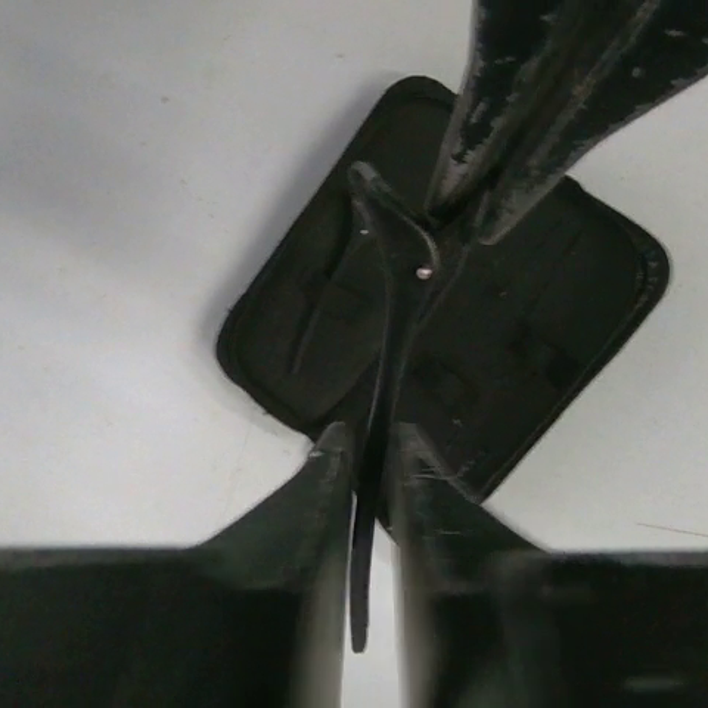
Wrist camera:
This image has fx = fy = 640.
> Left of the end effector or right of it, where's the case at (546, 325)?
right
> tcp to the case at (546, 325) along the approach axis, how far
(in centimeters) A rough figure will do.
15 centimeters
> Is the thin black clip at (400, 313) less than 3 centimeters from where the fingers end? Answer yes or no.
no
